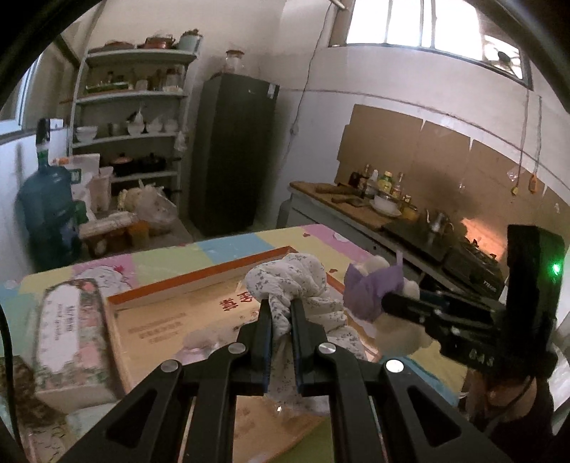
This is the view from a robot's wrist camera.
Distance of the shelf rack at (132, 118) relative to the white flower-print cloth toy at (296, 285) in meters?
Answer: 2.05 m.
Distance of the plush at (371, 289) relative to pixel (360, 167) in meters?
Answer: 1.45 m.
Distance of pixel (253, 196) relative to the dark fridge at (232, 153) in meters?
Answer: 0.51 m.
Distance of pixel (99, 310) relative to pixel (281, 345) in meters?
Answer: 0.21 m.
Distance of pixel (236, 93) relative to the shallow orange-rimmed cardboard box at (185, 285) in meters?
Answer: 1.72 m.
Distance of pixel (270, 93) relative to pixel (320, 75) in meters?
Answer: 0.47 m.
